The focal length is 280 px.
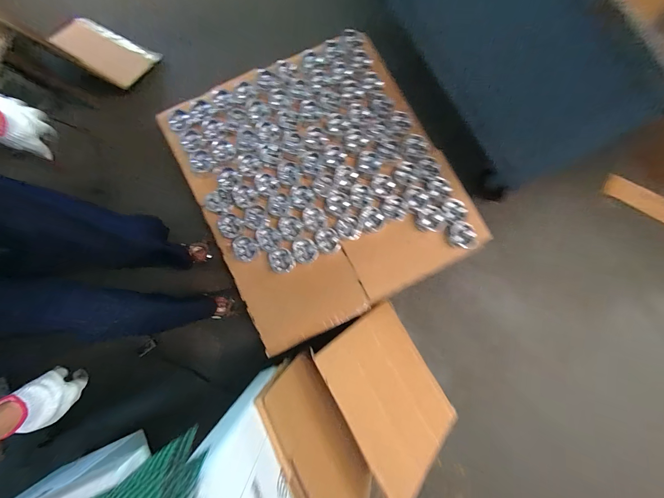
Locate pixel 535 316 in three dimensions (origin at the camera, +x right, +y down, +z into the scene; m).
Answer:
(0.761, 0.253, 1.051)

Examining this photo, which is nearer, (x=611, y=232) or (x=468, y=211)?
(x=468, y=211)

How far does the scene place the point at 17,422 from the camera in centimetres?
41.1

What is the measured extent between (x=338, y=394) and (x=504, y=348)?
63.4 centimetres

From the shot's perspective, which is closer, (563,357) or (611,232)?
(563,357)

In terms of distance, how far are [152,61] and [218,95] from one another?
0.449 metres

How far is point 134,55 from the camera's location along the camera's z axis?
1163mm

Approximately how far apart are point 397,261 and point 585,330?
0.772 meters

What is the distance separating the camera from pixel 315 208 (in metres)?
0.978

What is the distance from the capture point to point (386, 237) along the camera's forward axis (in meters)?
1.007

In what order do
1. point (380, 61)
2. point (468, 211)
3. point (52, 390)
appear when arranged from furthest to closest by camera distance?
point (380, 61) > point (468, 211) > point (52, 390)

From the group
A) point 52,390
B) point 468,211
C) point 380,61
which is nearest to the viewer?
point 52,390

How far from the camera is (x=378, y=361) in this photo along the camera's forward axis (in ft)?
3.046

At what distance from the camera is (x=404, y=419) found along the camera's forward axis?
0.897 metres

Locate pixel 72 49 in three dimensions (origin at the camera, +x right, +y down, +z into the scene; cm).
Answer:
(-100.7, -77.5, 108.9)

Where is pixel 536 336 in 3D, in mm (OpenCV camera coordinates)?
(748, 322, 1029)

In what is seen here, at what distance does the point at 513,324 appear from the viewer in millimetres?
1036

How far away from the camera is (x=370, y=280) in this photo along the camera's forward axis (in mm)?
971

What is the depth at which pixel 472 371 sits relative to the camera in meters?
1.014

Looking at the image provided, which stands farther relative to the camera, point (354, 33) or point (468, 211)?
point (354, 33)

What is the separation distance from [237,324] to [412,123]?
100.0cm

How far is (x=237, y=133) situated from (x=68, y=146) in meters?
0.656

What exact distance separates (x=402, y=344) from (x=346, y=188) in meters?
0.592
